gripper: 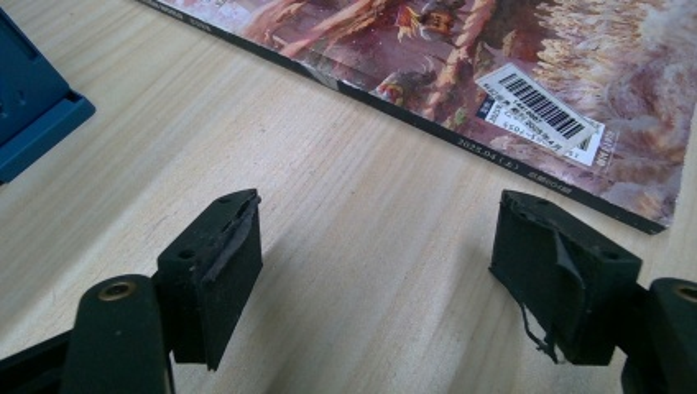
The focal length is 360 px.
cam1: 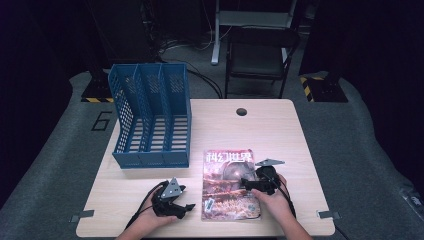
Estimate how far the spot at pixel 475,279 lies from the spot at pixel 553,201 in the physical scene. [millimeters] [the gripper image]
Around 40 millimetres
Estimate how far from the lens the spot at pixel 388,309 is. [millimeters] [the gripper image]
Around 98 millimetres
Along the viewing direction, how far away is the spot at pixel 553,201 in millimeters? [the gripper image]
Around 116 millimetres
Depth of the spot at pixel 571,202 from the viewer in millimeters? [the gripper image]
Around 116 millimetres
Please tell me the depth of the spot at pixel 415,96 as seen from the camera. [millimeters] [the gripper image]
Around 129 millimetres
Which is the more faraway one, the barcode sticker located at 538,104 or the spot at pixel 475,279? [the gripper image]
The barcode sticker located at 538,104
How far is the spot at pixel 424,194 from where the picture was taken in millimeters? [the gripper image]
Around 116 millimetres
